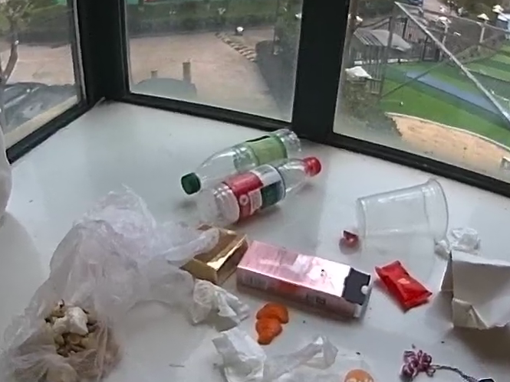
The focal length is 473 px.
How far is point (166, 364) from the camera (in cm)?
50.8
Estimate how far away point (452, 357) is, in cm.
53.5
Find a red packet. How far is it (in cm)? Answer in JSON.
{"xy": [401, 283], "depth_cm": 61.2}
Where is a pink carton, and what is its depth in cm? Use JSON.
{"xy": [303, 279], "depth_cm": 58.1}
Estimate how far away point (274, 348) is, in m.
0.536
